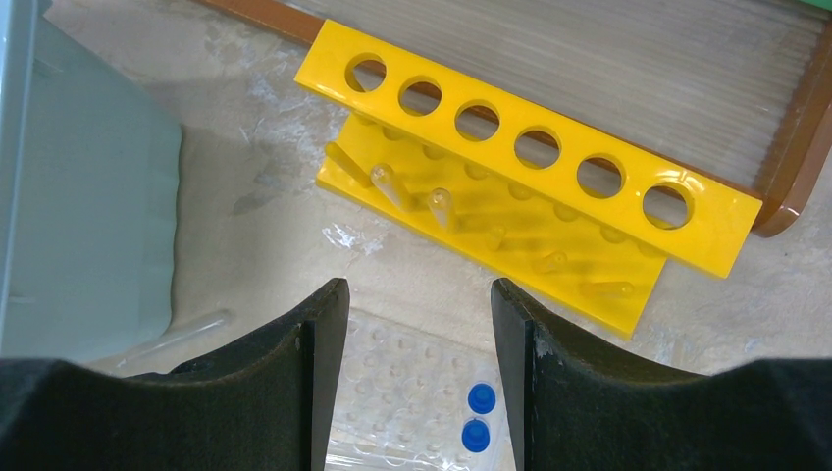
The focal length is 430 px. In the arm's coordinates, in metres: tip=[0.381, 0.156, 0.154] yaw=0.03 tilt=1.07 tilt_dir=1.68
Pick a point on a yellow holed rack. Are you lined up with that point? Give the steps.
Yellow holed rack: at (570, 240)
Going straight down, the gripper lands at: (452, 300)
Error right in the picture ≈ 0.076 m
Error up in the picture ≈ 0.036 m
Picture right, in the arm's axes = (cos(yaw), sin(yaw)) = (cos(0.03), sin(0.03)) = (1.000, 0.030)
Picture up, in the arm's axes = (-sin(yaw), cos(yaw)) = (-0.030, 1.000)
Move = error right · picture right + error up · picture up = 0.076 · (1.000, 0.030) + 0.036 · (-0.030, 1.000) = (0.075, 0.038) m
Goal = tip + move = (0.381, 0.156) + (0.075, 0.038) = (0.456, 0.194) m
Distance to move = √(0.075² + 0.038²) = 0.084 m
Lined up (within 0.02 m)? 0.084 ≥ 0.02, so no
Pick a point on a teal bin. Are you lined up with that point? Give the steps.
Teal bin: at (90, 139)
Going straight down, the gripper lands at: (452, 300)
Error right in the picture ≈ -0.188 m
Error up in the picture ≈ 0.084 m
Picture right, in the arm's axes = (cos(yaw), sin(yaw)) = (cos(0.03), sin(0.03)) = (1.000, 0.030)
Picture up, in the arm's axes = (-sin(yaw), cos(yaw)) = (-0.030, 1.000)
Move = error right · picture right + error up · picture up = -0.188 · (1.000, 0.030) + 0.084 · (-0.030, 1.000) = (-0.191, 0.078) m
Goal = tip + move = (0.381, 0.156) + (-0.191, 0.078) = (0.190, 0.234) m
Distance to move = √((-0.191)² + 0.078²) = 0.206 m
Lined up (within 0.02 m)? 0.206 ≥ 0.02, so no
